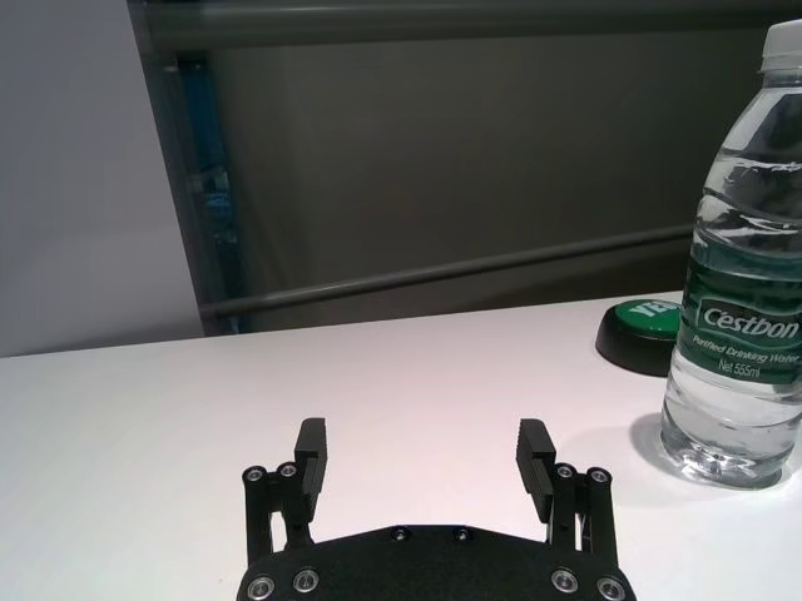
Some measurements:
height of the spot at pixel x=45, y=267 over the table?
roughly 8.4cm
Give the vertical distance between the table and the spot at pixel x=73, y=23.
roughly 28.0cm
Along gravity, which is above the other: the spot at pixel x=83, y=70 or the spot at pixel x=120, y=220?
the spot at pixel x=83, y=70
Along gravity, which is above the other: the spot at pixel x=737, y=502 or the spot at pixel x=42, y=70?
the spot at pixel x=42, y=70
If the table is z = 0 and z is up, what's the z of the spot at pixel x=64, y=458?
roughly 0.0cm
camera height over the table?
roughly 20.4cm
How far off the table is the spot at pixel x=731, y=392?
roughly 5.9cm
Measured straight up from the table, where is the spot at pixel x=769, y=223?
roughly 14.5cm
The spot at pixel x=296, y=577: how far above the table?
roughly 11.9cm
